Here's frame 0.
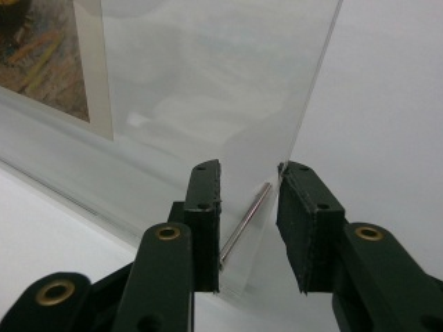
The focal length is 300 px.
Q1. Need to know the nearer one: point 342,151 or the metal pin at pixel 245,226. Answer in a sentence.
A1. In the comparison between point 342,151 and the metal pin at pixel 245,226, the closer to the camera is the metal pin at pixel 245,226.

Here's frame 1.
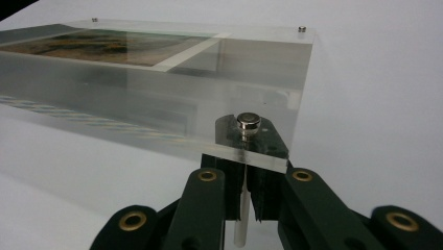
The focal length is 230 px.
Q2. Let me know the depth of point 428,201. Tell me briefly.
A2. The range from the camera to point 428,201 is 12.8 centimeters.

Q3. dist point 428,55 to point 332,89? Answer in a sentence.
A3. The direct distance between point 428,55 and point 332,89 works out to 10.0 centimeters.

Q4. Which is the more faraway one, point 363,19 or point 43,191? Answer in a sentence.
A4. Given point 363,19 and point 43,191, the farther one from the lens is point 363,19.

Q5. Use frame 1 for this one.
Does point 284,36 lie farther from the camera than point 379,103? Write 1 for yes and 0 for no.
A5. 1

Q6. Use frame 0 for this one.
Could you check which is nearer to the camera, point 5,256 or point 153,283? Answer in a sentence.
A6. Checking point 5,256 against point 153,283, the one with less depth is point 153,283.

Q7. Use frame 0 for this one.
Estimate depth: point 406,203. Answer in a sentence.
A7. Relative to the camera, point 406,203 sits at a depth of 17.5 centimeters.

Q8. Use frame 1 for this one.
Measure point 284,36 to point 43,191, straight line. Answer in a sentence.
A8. Measured point to point, point 284,36 and point 43,191 are 26.9 centimeters apart.

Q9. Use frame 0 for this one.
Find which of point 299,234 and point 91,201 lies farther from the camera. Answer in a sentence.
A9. From the camera's viewpoint, the farther of point 299,234 and point 91,201 is point 91,201.

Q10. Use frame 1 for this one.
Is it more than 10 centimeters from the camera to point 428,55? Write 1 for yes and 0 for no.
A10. 1

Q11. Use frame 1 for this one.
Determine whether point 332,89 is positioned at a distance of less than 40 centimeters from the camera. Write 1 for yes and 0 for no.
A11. 1

